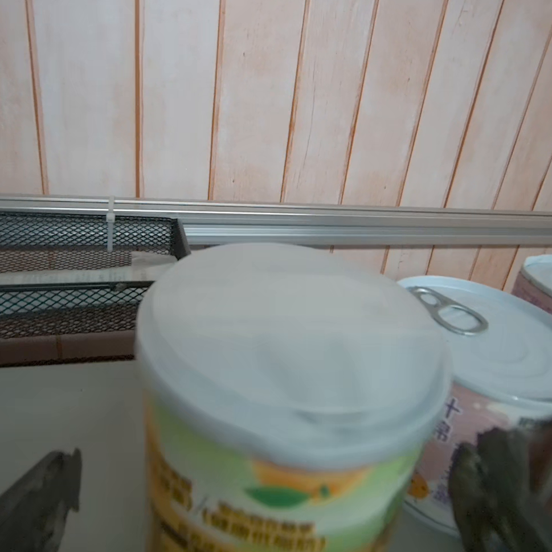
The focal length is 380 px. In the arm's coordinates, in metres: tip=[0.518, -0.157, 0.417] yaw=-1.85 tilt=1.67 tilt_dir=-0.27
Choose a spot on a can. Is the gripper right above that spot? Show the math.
Can: pixel (530, 371)
Where the gripper would land: (255, 469)
Error right in the picture ≈ 0.094 m
Error up in the picture ≈ 0.037 m
Picture right, in the arm's axes = (cos(yaw), sin(yaw)) = (cos(-1.85), sin(-1.85)) = (-0.276, -0.961)
Picture up, in the arm's axes = (-sin(yaw), cos(yaw)) = (0.961, -0.276)
Move = error right · picture right + error up · picture up = 0.094 · (-0.276, -0.961) + 0.037 · (0.961, -0.276) = (0.010, -0.101) m
Target = tip + move = (0.518, -0.157) + (0.010, -0.101) = (0.528, -0.258) m
Distance to move = √(0.010² + (-0.101)²) = 0.101 m
Lined up (within 0.02 m)? 0.101 ≥ 0.02, so no
